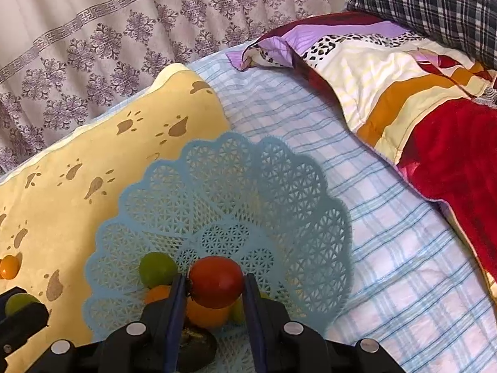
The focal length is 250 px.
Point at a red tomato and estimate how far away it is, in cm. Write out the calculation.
Location: (216, 278)
Edge pixels: (213, 255), (219, 308)
Apparent size = √((219 - 213)² + (308 - 255)²) = 53 px
True size ≈ 2.5 cm
Depth = focal length × true size / apparent size = 250 × 2.5 / 53 = 11.8 cm
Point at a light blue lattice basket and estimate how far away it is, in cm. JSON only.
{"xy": [257, 206], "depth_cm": 21.3}
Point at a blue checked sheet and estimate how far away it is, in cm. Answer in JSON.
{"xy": [418, 296], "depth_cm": 13.0}
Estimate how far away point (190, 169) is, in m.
0.234
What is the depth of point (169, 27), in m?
0.671
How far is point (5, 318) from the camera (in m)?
0.099
